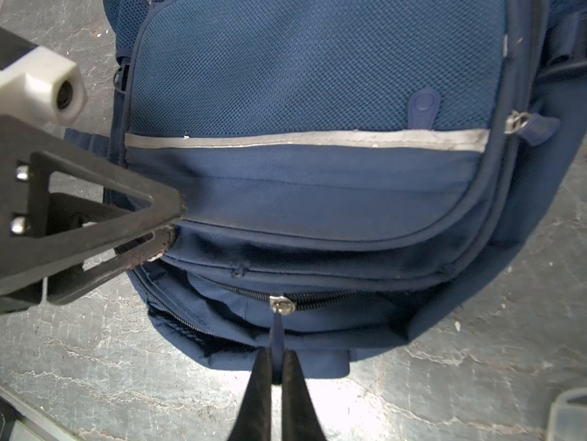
Depth reading at the point at (429, 343)? In cm, please. Just the number.
19.2
Depth reading at the point at (414, 425)? In cm, please. Just the number.
18.6
Depth reading at the point at (358, 56)? In cm, please. Just the number.
13.2
Depth reading at the point at (505, 133)? In cm, please. Just the number.
11.6
Depth reading at the point at (193, 69)? In cm, please. Just the number.
17.3
Depth reading at the point at (291, 229)? In cm, please. Just the number.
13.5
Looking at this photo, what's the depth of the point at (289, 361)? In cm, please. Just the number.
8.2
